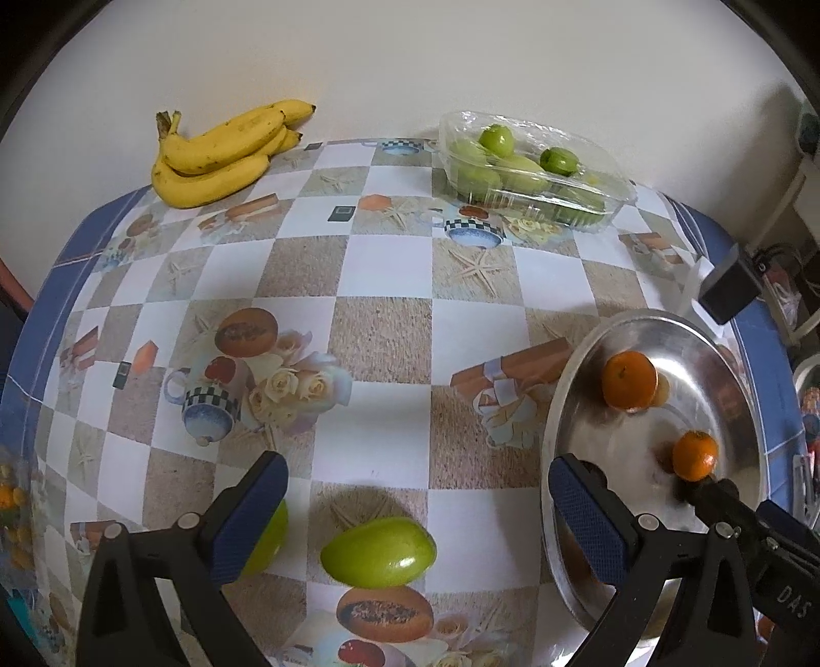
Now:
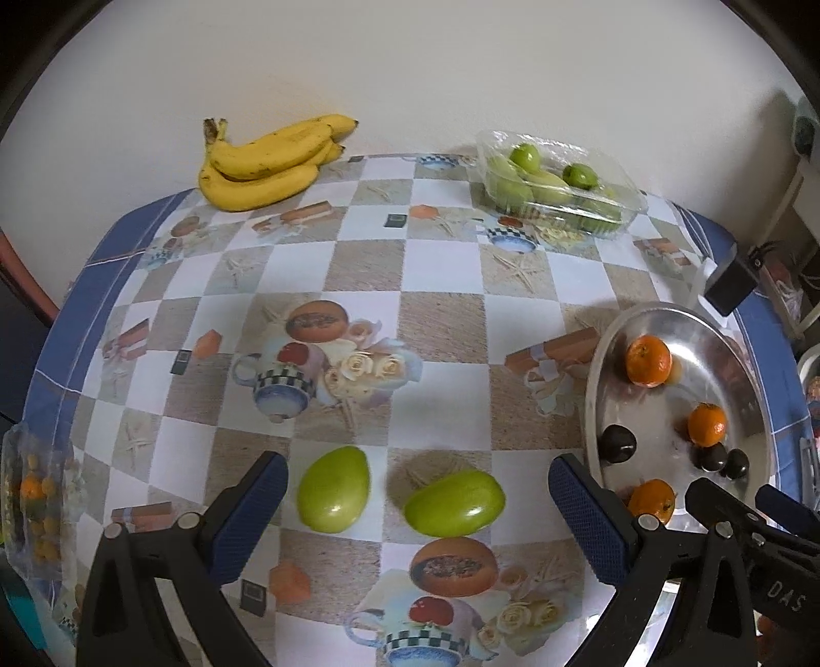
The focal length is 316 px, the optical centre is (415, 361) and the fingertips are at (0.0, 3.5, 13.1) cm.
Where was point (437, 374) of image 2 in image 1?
[369, 396]
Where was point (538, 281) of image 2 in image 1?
[501, 282]
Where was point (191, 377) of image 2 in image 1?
[130, 392]
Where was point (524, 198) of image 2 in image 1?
[489, 184]
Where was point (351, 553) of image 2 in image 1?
[277, 590]
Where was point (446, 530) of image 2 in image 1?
[369, 579]
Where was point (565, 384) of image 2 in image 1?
[524, 408]
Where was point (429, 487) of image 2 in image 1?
[351, 532]
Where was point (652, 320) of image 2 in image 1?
[637, 331]
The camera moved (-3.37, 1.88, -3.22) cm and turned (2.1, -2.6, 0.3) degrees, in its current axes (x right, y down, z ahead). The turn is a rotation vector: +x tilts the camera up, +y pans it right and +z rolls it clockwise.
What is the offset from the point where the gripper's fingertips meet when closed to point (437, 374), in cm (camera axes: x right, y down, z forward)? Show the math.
Same point in image 1: (369, 396)
Lens distortion: small
With the camera's turn undone = (369, 396) rotated by (-2.1, 2.6, -0.3) degrees = (384, 408)
Shift in x = 384 − 437 = -53 px
Pixels from centre = 384 − 415 = -31 px
Depth = (focal length × move right − pixels from centre × move ahead) / shift = (316 × (-3.37) − (-31) × (-3.22)) / (-53) = (-1064.92 − 99.82) / (-53) = -1164.74 / (-53) = 22.0 cm
Right of the camera = (x − centre x) × depth / focal length = (437 − 415) × 22.0 / 316 = 1.5 cm
Down from the camera = (y − centre y) × depth / focal length = (374 − 361) × 22.0 / 316 = 0.9 cm
From the fingertips = (right, down, depth) − fingertips = (1.5, 0.9, 22.0) − (0.0, 3.5, 13.1) = (1.5, -2.6, 8.9) cm
Between the fingers? no
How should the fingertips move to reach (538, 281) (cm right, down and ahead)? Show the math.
Same point in image 1: (501, 282)
Lens distortion: too large to triangulate
Depth ≈ 25.3 cm
Right of the camera ≈ 10.7 cm
Down from the camera ≈ -6.9 cm
From the fingertips = (right, down, depth) − fingertips = (10.7, -6.9, 25.3) − (0.0, 3.5, 13.1) = (10.7, -10.4, 12.2) cm
Between the fingers? no
